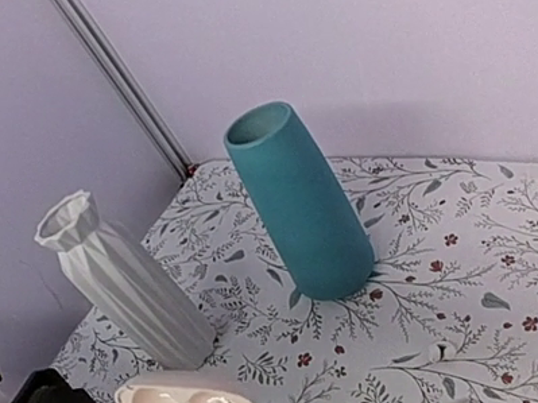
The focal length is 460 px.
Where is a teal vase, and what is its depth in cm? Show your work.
Position in the image: (310, 220)
Edge pixels: (263, 222), (337, 183)
Size in the image = √((337 - 263)² + (222 - 183)²) = 84 px
Physical size ≈ 8.1 cm
Distance = focal length · physical size / size in the image = 460 · 8.1 / 84 = 44.4 cm
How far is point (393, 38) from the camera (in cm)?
47.6
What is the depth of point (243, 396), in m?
0.15
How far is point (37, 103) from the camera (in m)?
0.69
